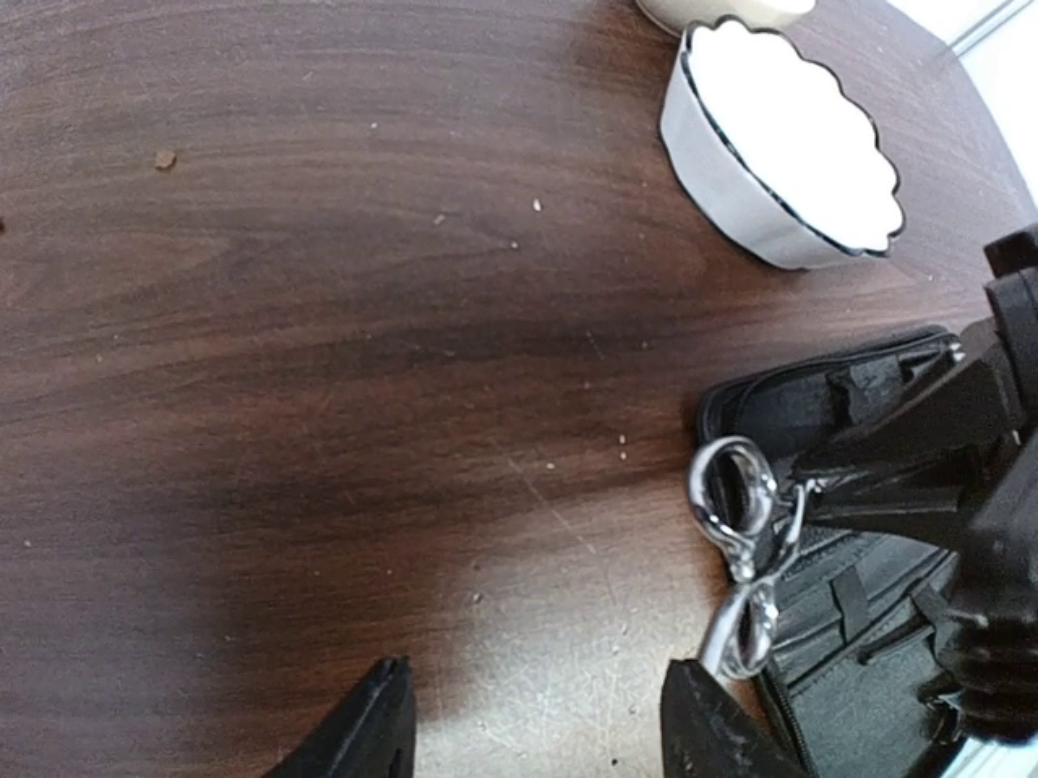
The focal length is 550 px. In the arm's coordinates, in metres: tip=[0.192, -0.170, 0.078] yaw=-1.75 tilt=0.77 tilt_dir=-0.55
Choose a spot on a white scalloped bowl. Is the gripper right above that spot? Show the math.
White scalloped bowl: at (776, 154)
Where the gripper would land: (463, 637)
Error right in the picture ≈ 0.112 m
Error up in the picture ≈ 0.179 m
Picture right, in the arm's axes = (cos(yaw), sin(yaw)) = (cos(-1.75), sin(-1.75)) = (-0.178, -0.984)
Picture up, in the arm's axes = (-sin(yaw), cos(yaw)) = (0.984, -0.178)
Move = error right × picture right + error up × picture up = 0.112 × (-0.178, -0.984) + 0.179 × (0.984, -0.178) = (0.156, -0.142) m
New position = tip + move = (0.192, -0.170) + (0.156, -0.142) = (0.348, -0.312) m
Length of the move = √(0.156² + (-0.142)²) = 0.211 m
Lined up (within 0.02 m)? 0.211 ≥ 0.02, so no
